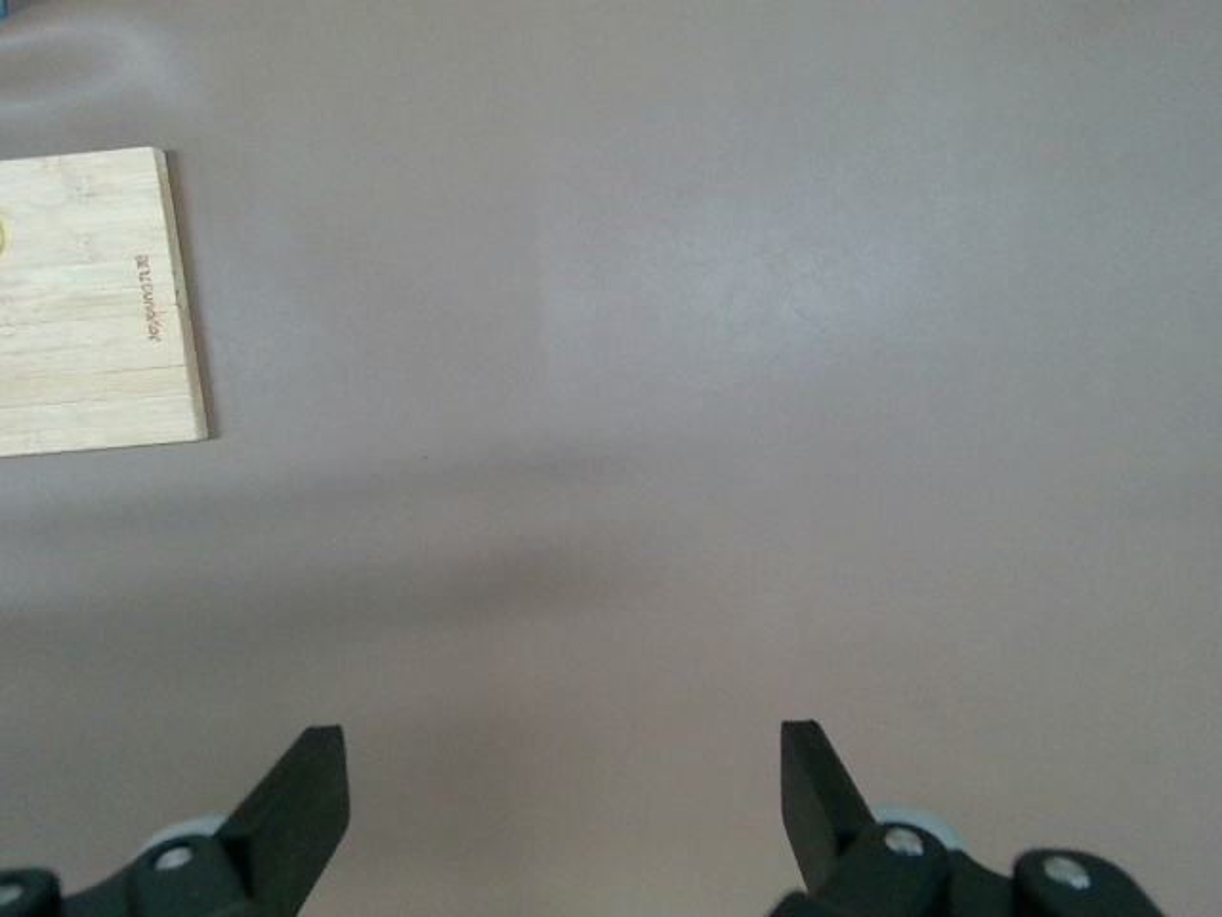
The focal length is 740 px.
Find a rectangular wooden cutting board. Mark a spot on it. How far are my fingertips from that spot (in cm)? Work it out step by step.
Where the fingertips would meet: pixel (566, 730), depth ≈ 16.4 cm
Rectangular wooden cutting board: pixel (100, 373), depth ≈ 61.0 cm
Ahead = object depth - fingertip depth = 61.0 - 16.4 = 44.6 cm
Right of the fingertips ≈ -41.9 cm
Down from the fingertips ≈ -13.3 cm
Total distance = sqrt(ahead^2 + right^2 + down^2) = sqrt(44.6^2 + (-41.9)^2 + (-13.3)^2) = 62.6 cm
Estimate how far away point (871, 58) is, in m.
0.564
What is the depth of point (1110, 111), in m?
0.560
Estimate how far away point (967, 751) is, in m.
0.638
